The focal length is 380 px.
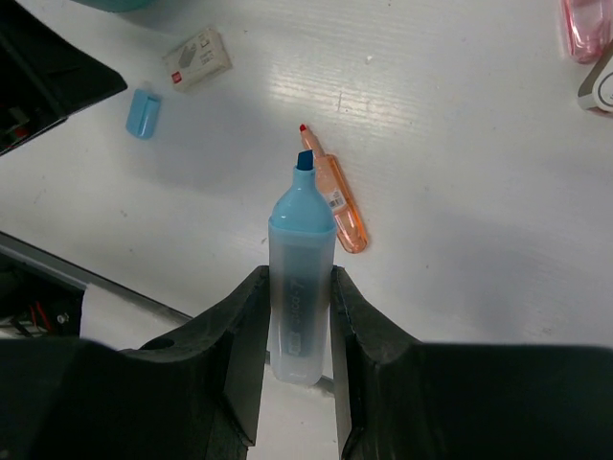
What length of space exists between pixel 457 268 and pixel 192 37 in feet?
0.981

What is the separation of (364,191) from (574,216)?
0.151m

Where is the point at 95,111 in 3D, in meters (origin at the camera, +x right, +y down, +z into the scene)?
(-0.224, -0.118, 0.380)

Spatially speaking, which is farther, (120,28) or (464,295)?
(120,28)

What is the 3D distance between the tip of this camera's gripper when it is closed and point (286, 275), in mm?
12

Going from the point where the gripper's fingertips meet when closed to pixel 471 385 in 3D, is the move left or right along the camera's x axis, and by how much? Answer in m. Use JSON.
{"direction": "right", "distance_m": 0.019}

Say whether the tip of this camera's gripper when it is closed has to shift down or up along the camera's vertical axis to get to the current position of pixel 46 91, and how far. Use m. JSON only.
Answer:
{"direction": "up", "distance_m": 0.093}

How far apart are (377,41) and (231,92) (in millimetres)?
131

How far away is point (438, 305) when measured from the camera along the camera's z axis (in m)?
0.307

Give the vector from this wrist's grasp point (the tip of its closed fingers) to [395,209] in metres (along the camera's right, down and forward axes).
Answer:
(0.070, -0.033, 0.153)

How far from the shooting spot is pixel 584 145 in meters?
0.252

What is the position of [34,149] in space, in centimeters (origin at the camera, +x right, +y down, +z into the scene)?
(-31.6, -8.8, 41.9)

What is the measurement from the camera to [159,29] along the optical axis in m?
0.338

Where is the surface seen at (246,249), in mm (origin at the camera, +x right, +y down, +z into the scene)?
(-64, 21, 355)

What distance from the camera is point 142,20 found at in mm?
341

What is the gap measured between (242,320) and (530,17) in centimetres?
27.7

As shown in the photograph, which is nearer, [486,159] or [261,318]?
[261,318]

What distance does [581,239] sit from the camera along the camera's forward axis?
0.263 metres

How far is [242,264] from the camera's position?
1.181ft

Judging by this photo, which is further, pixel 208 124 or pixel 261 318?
pixel 208 124

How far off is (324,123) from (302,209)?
0.640ft

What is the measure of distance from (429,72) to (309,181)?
0.197m

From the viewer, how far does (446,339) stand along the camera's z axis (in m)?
0.310

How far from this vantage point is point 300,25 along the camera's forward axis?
11.68 inches

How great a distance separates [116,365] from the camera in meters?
0.040

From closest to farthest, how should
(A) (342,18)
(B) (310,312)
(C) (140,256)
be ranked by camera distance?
(B) (310,312)
(A) (342,18)
(C) (140,256)

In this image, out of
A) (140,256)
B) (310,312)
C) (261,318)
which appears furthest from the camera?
(140,256)
